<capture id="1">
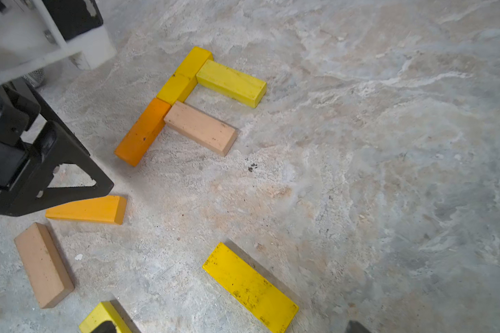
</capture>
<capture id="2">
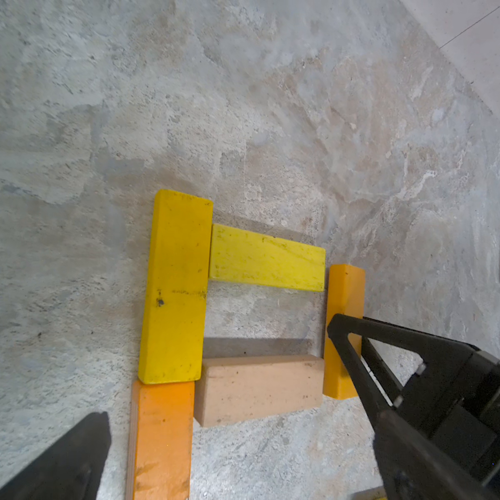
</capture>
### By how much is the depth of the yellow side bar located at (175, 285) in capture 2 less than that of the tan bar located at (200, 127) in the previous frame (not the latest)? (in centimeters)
14.5

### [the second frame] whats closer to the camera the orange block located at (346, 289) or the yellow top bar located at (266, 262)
yellow top bar

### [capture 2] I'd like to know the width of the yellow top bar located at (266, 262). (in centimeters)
2.8

